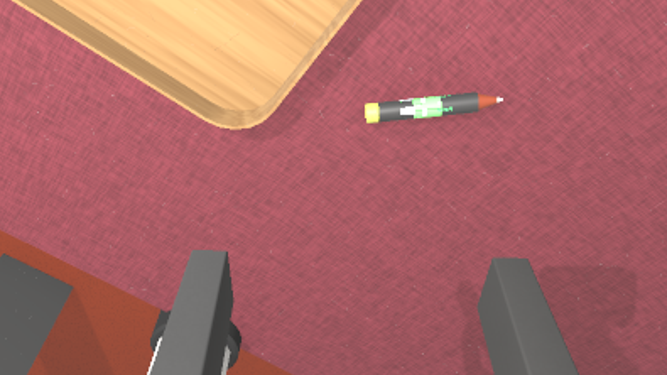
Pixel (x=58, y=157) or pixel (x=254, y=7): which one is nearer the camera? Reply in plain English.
Pixel (x=254, y=7), it seems.
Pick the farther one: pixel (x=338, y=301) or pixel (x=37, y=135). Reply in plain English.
It would be pixel (x=338, y=301).
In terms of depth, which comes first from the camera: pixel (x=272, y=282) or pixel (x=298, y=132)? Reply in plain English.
Looks like pixel (x=298, y=132).
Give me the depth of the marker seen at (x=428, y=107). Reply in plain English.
Around 390 millimeters.
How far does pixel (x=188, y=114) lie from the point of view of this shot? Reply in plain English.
That's 413 millimeters.
